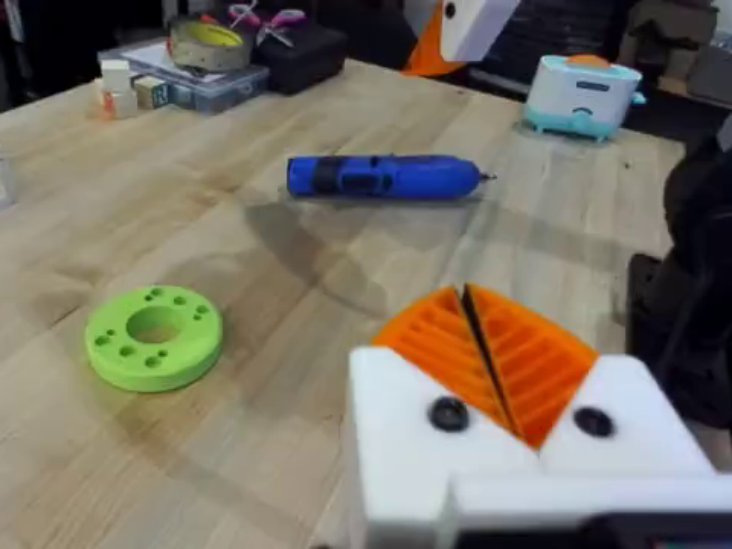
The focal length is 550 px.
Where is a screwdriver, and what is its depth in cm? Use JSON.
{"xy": [382, 177], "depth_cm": 55.5}
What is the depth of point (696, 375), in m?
0.398
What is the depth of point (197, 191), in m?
0.554
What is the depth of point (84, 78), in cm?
247.2
